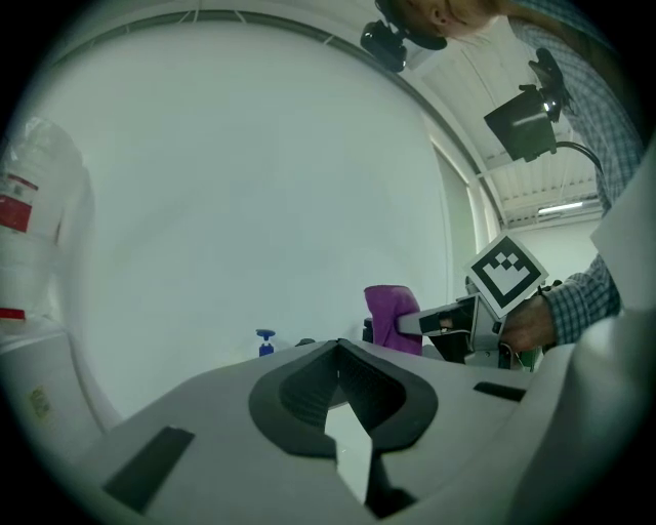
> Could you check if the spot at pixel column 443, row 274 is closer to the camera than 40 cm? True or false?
False.
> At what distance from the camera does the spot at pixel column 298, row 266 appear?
~38.2 cm.
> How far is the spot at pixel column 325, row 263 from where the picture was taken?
~41.7 cm.
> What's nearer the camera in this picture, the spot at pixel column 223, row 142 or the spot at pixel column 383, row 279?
The spot at pixel column 223, row 142.
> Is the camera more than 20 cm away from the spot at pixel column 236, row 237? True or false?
True.
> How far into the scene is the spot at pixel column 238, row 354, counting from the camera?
~29.8 cm.
